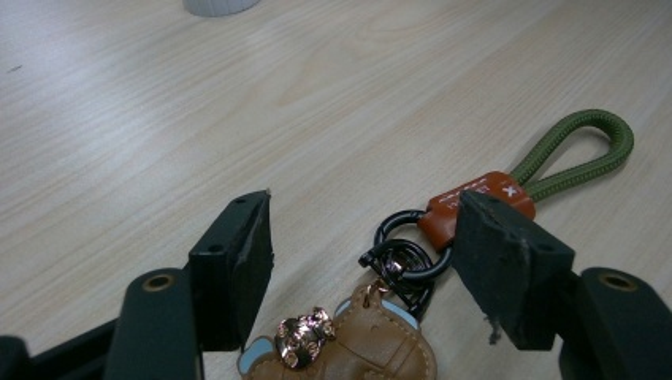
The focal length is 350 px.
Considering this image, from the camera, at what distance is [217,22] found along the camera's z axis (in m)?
0.234

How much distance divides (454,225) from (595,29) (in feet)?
0.609

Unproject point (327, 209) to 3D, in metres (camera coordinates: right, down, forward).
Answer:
(-0.004, 0.008, 0.136)

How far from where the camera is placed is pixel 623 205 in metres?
0.131

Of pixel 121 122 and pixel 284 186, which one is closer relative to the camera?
pixel 284 186

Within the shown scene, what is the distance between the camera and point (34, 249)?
130mm

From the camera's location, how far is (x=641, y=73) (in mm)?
180

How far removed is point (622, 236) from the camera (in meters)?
0.123

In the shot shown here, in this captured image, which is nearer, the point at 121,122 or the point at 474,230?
the point at 474,230

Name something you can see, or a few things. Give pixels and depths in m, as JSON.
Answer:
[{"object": "keychain", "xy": [444, 238], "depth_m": 0.115}]

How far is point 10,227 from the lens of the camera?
138 millimetres

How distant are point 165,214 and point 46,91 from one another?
0.431 ft

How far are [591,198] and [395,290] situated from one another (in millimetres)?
90

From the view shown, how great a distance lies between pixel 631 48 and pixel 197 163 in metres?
0.243

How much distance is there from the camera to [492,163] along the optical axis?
0.147 m

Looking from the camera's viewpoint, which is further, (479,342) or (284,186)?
(284,186)

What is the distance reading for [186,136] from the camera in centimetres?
16.5

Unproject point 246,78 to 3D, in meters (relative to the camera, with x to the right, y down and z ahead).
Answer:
(-0.050, -0.063, 0.193)
